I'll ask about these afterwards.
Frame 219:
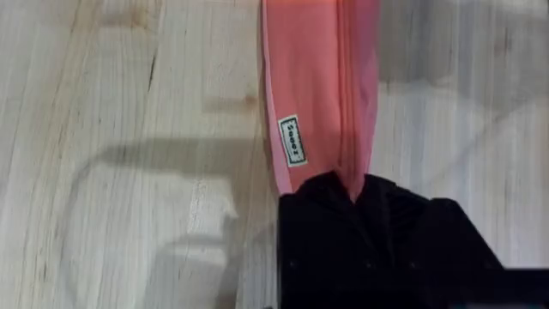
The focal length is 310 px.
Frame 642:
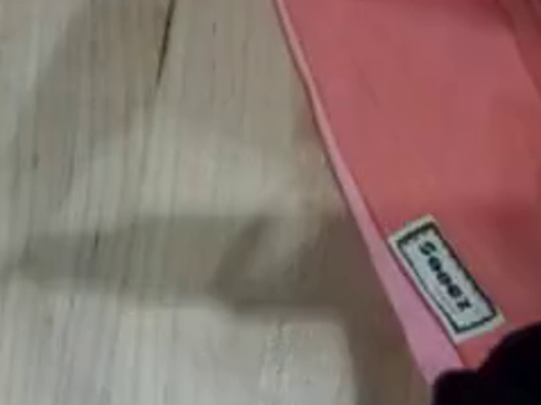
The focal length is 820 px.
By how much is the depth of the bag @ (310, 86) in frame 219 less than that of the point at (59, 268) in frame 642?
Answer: 8.0 centimeters
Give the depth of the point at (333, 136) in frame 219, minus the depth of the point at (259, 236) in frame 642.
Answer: -8.6 centimeters
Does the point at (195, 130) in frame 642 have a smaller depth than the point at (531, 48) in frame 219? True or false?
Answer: True
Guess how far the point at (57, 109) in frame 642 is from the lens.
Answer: About 28.3 centimeters
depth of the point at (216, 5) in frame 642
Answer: About 28.5 centimeters
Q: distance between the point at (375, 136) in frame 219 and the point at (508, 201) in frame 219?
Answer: About 14.9 centimeters
